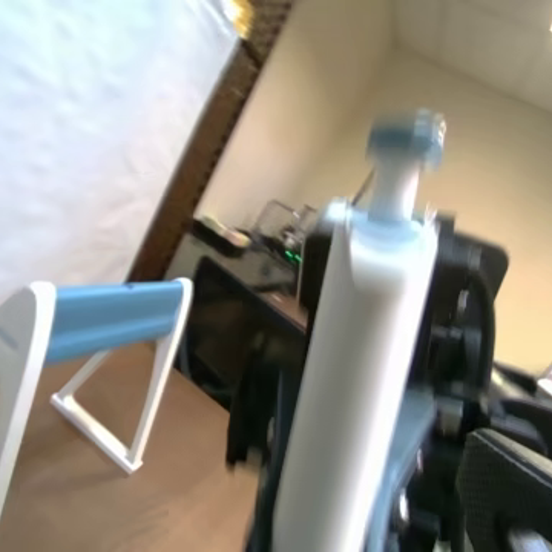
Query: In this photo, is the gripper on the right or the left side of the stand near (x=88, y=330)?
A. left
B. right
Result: B
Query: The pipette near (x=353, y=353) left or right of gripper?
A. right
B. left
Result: A
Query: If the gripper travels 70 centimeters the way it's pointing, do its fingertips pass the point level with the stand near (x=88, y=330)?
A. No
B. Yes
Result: B
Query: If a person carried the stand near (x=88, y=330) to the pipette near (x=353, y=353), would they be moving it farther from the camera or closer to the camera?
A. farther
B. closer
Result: B
